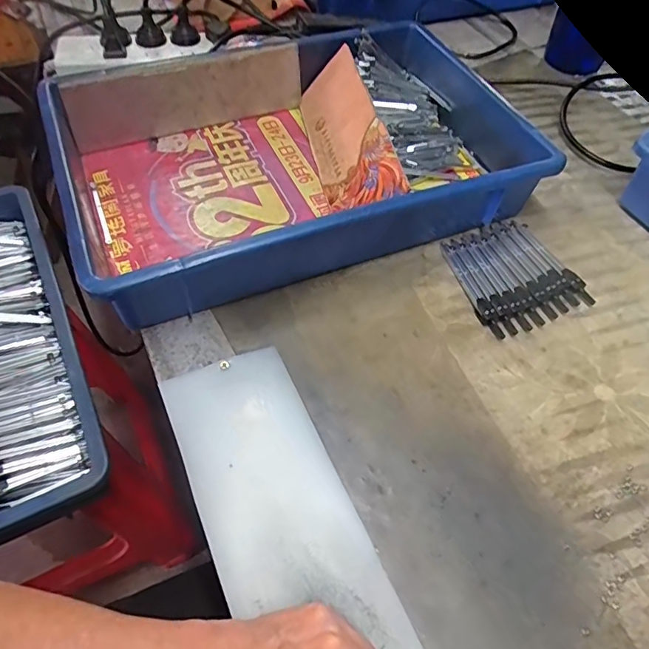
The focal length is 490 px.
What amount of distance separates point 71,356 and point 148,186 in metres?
0.21

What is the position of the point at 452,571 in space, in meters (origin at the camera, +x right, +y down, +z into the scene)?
(0.082, 0.158, 0.314)

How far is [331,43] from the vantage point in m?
0.52

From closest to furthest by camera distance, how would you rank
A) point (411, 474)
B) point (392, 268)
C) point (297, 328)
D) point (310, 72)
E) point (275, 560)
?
1. point (275, 560)
2. point (411, 474)
3. point (297, 328)
4. point (392, 268)
5. point (310, 72)

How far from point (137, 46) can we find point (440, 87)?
352 mm

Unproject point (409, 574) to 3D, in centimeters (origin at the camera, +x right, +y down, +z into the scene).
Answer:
(5.4, 15.8, 31.0)

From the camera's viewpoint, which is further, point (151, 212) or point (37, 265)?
point (37, 265)

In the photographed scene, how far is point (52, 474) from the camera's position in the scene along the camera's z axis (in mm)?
465

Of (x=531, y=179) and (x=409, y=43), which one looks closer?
(x=531, y=179)

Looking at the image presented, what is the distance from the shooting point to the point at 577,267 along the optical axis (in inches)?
18.39

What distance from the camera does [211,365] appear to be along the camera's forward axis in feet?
1.24

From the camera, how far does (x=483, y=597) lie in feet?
1.01

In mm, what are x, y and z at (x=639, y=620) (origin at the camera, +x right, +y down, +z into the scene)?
(195, 183, 305)

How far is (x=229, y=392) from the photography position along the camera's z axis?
1.184ft

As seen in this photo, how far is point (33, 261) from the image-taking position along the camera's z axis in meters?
0.59

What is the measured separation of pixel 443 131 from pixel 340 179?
151 millimetres

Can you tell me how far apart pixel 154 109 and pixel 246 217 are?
0.15 m

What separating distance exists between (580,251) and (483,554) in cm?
30.9

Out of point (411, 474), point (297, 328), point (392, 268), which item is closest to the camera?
point (411, 474)

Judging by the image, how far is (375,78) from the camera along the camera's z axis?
1.749 ft

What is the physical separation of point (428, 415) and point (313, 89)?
38.6 cm

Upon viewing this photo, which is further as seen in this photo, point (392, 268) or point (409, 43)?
point (409, 43)

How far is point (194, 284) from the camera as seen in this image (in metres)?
0.37
